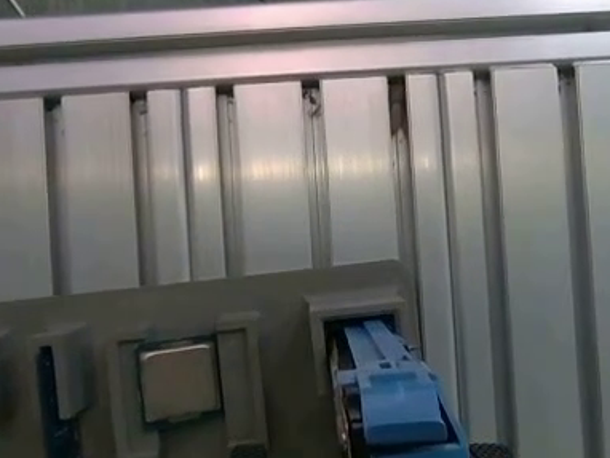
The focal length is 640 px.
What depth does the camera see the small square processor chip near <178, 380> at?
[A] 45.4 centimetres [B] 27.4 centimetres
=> [B]
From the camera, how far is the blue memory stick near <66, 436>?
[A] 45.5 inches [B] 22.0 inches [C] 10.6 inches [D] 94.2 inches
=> [C]
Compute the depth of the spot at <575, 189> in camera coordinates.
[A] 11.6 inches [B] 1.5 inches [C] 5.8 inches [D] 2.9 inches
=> [A]
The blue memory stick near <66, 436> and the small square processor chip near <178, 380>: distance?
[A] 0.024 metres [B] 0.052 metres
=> [B]
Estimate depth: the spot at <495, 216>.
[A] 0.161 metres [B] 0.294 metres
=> [B]
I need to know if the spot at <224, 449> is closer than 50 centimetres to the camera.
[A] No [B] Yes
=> [B]
